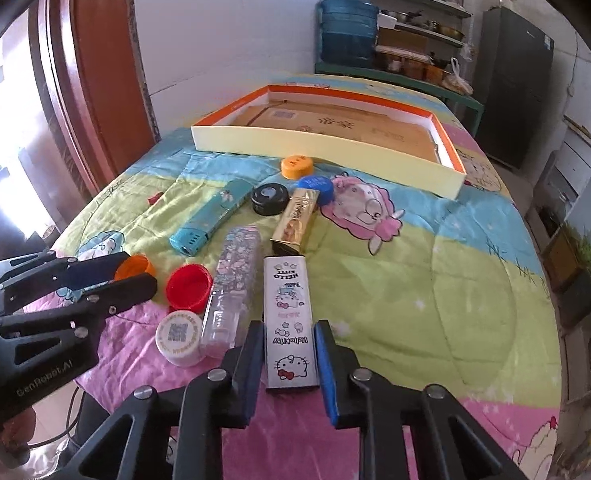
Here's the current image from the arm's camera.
Given the surface at (433,369) and the surface at (133,111), the farther one from the lens is the surface at (133,111).
Looking at the surface at (251,353) and the surface at (157,83), the camera sits closer to the surface at (251,353).
Between the surface at (289,214) and the surface at (343,365), the one that lies farther from the camera is the surface at (289,214).
